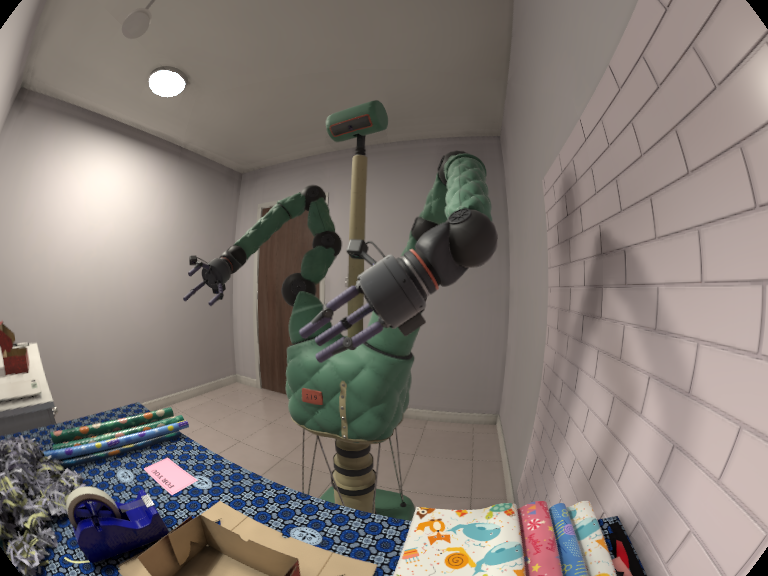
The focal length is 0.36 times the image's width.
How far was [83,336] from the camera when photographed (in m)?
1.190

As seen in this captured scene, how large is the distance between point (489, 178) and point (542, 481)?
214.2 centimetres

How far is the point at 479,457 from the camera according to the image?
1.592 meters

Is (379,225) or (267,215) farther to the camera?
(379,225)

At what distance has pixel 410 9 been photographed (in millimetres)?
864

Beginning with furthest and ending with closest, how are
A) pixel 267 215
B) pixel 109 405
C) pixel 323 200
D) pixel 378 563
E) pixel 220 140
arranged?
1. pixel 220 140
2. pixel 109 405
3. pixel 323 200
4. pixel 267 215
5. pixel 378 563

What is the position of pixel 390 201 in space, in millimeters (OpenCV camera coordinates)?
(56, -752, 2345)

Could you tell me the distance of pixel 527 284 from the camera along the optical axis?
1419 millimetres

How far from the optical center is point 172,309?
82.20 inches

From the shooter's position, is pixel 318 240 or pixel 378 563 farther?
pixel 318 240

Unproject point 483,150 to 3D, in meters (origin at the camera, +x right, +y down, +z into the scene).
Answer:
(0.859, -1.187, 2.104)

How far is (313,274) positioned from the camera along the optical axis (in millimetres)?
876

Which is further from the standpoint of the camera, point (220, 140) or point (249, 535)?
point (220, 140)

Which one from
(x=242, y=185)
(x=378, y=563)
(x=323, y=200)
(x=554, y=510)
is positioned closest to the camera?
(x=378, y=563)

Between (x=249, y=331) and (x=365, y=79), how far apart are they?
265.2 cm

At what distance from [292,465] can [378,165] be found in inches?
98.05

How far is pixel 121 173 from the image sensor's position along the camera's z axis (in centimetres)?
142.8

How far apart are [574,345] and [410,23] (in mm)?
1605

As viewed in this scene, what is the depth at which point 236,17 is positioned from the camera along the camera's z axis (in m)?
0.782

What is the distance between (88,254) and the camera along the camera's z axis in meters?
1.241

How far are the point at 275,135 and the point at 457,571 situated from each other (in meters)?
2.799

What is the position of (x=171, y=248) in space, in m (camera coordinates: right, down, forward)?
(-1.981, -0.368, 2.059)

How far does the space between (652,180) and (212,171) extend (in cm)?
332.8
